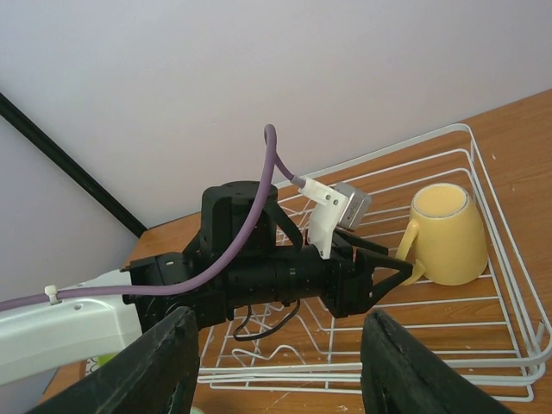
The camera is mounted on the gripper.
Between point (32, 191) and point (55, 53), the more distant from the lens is point (32, 191).
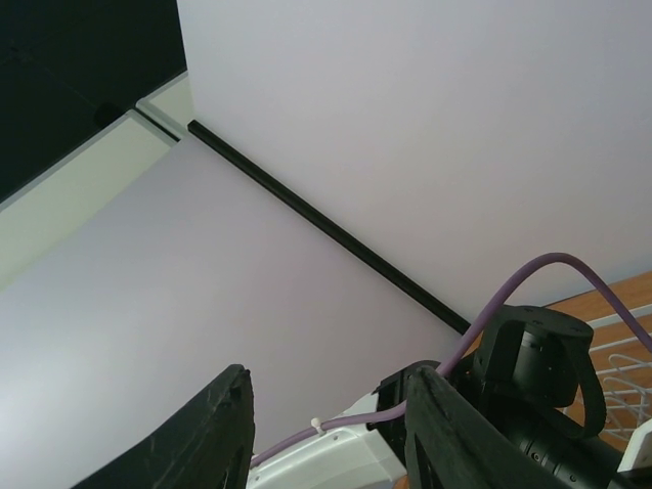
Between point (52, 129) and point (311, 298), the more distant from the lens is point (52, 129).
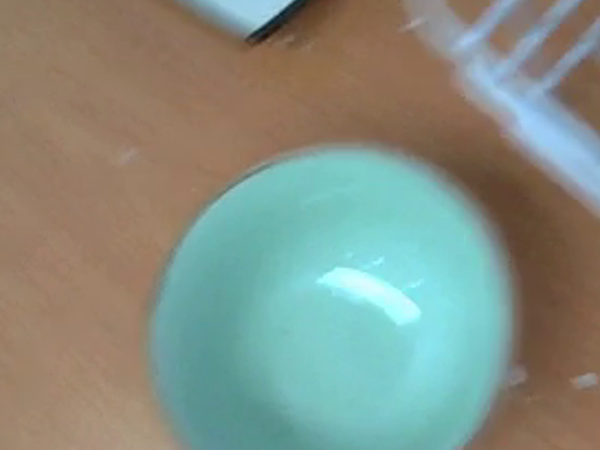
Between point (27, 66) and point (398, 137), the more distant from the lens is point (27, 66).
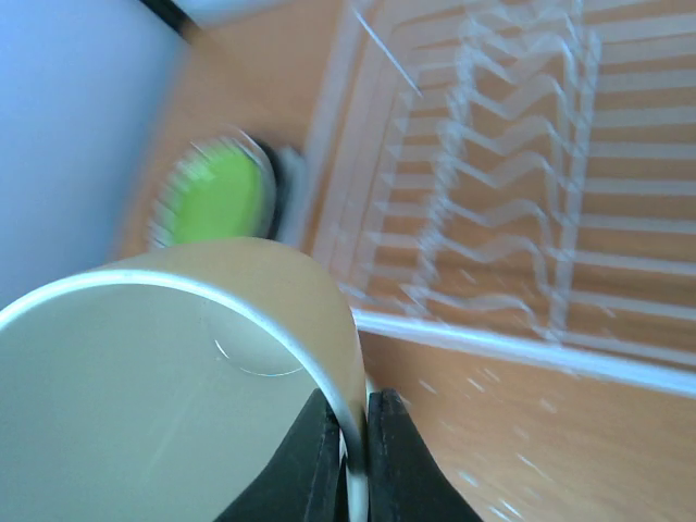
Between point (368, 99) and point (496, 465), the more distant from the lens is point (368, 99).
